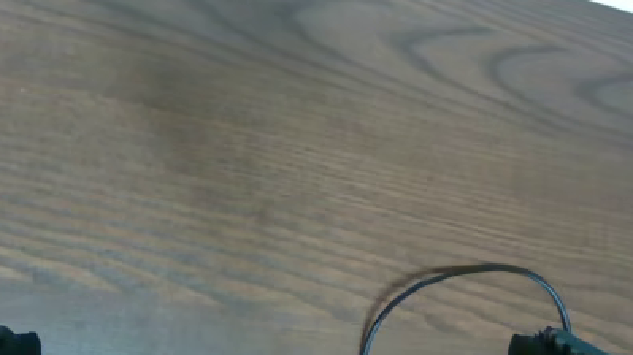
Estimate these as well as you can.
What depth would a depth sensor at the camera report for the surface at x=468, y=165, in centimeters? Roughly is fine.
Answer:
47
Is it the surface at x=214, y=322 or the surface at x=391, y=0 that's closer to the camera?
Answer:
surface at x=214, y=322
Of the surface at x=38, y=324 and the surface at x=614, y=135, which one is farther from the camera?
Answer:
surface at x=614, y=135
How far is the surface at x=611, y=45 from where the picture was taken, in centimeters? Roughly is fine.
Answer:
55
